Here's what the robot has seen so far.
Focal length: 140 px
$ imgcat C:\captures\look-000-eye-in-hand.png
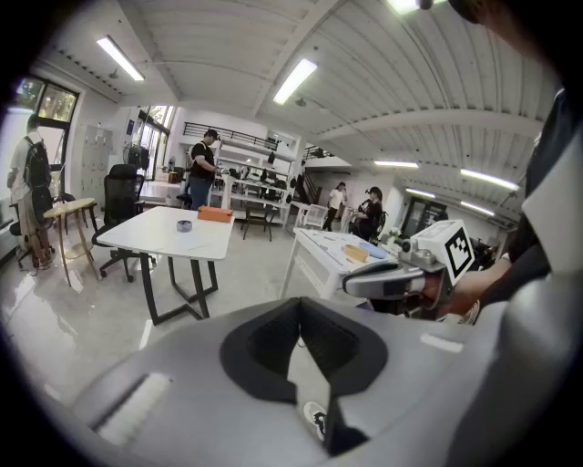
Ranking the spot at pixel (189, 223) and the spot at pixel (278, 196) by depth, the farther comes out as the spot at pixel (278, 196).
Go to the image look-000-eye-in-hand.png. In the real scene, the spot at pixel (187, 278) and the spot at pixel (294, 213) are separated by 361 cm, point to point.
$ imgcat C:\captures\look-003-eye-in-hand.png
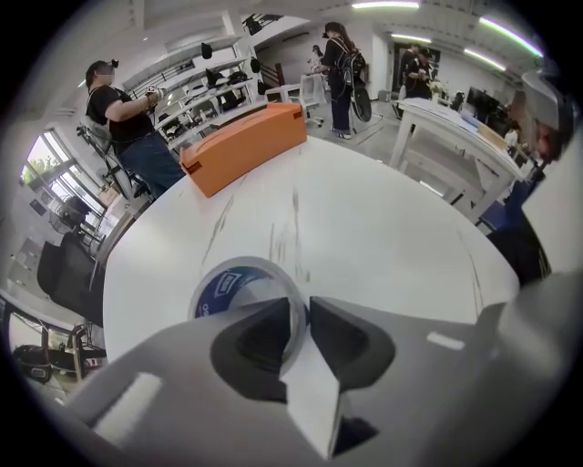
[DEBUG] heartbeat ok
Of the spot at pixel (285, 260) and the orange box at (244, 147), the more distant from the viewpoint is the orange box at (244, 147).
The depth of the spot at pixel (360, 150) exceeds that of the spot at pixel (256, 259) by 144 cm.
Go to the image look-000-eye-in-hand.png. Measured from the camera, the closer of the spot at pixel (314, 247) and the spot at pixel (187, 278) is the spot at pixel (314, 247).
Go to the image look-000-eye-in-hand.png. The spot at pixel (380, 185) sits 477 cm from the camera.
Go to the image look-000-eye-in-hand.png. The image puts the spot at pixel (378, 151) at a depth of 318 cm.
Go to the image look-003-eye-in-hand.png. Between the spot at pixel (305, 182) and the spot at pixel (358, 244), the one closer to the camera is the spot at pixel (358, 244).
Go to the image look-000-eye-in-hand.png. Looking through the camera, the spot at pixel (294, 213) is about 444 cm away.
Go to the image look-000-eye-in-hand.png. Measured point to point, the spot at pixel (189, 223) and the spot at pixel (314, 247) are 77 cm apart.
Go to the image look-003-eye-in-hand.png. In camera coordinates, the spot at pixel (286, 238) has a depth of 16 cm.
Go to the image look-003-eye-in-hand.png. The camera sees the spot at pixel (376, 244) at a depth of 13 cm.
